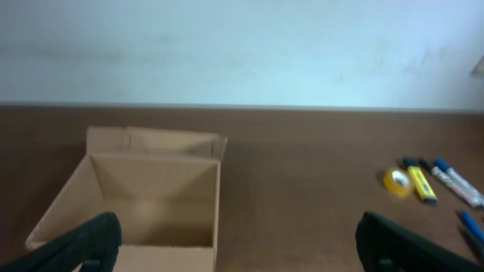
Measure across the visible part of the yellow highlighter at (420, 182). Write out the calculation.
Physical size ≈ 11.3 cm
Edge pixels: (408, 158), (431, 204)
Apparent size = √((431 - 408)² + (204 - 158)²) = 51 px
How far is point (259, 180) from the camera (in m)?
0.475
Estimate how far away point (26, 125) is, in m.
0.518
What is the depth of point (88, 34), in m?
0.514
